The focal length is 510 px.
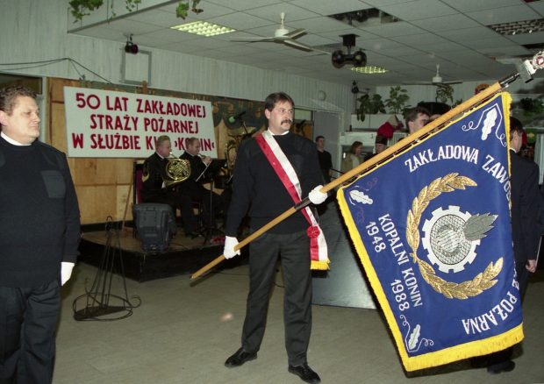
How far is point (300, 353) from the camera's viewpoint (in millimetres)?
3277

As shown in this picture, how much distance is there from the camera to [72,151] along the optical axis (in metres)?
8.06

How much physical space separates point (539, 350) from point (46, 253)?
3614 mm

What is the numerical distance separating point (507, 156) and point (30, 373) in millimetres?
2456

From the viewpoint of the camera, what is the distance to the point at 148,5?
252 inches

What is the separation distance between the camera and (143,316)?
454 centimetres

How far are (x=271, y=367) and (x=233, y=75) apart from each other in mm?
7988

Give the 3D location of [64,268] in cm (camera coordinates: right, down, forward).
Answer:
(-108, 40, 267)

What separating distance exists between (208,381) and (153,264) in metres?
2.69

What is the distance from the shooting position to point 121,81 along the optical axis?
28.6 ft

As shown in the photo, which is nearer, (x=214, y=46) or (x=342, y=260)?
(x=342, y=260)

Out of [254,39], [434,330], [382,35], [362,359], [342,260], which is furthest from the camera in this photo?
[382,35]

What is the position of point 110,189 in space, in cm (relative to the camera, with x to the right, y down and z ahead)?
(-276, -4, 877)

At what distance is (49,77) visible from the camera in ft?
25.7

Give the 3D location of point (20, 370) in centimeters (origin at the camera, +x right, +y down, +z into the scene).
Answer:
(-125, 89, 256)

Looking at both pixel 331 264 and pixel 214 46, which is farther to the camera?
pixel 214 46

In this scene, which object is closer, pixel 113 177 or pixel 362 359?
pixel 362 359

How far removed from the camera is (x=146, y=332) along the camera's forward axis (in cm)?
413

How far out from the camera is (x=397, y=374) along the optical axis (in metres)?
3.46

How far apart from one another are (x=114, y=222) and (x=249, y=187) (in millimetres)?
5993

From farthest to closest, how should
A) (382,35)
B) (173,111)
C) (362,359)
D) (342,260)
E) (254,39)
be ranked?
(173,111), (382,35), (254,39), (342,260), (362,359)

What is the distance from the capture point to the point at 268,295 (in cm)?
337

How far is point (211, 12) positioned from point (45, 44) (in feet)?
8.80
